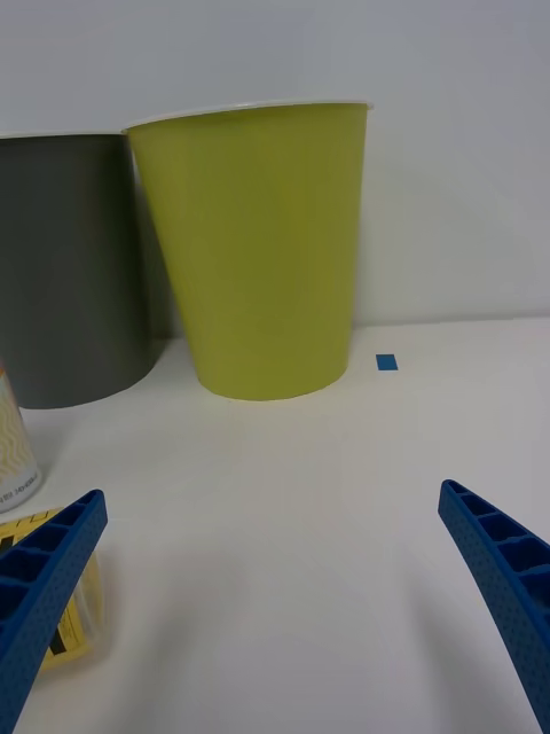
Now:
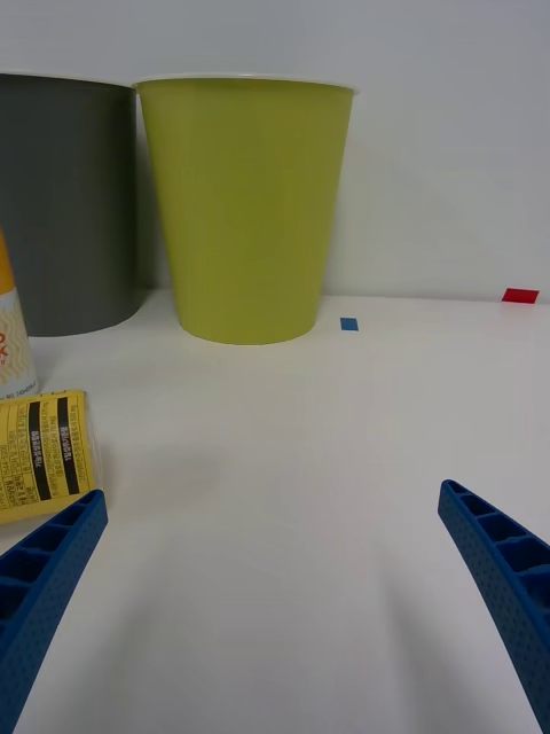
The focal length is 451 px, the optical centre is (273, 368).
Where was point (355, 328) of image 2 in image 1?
[393, 366]
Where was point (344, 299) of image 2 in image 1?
[377, 331]
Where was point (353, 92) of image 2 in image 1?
[367, 107]
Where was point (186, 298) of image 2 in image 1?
[201, 354]
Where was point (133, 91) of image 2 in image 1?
[125, 137]
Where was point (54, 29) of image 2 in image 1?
[44, 85]
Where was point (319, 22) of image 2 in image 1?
[320, 37]
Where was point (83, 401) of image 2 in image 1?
hidden
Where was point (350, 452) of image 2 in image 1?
[406, 543]
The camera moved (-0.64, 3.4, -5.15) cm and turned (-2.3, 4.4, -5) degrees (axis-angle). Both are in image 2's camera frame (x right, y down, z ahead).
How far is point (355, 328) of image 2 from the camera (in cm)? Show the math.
In image 1: (393, 366)
Lens distortion: small
Without the rotation = (393, 366) rotated by (2.3, -4.4, 5) degrees = (357, 357)
Shift in y = 357 − 328 = 29 px
Pixels from centre = 357 − 368 = -11 px
Depth = (focal length × move down − pixels from centre × move ahead) / shift = (451 × 3.4 − (-11) × (-5.15)) / 29 = (1533.4 − 56.65) / 29 = 1476.75 / 29 = 50.9 cm
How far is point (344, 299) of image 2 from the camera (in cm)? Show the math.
In image 1: (377, 331)
Lens distortion: small
Without the rotation = (377, 331) rotated by (2.3, -4.4, 5) degrees = (345, 321)
Shift in y = 321 − 299 = 22 px
Pixels from centre = 321 − 368 = -47 px
Depth = (focal length × move down − pixels from centre × move ahead) / shift = (451 × 3.4 − (-47) × (-5.15)) / 22 = (1533.4 − 242.05) / 22 = 1291.35 / 22 = 58.7 cm
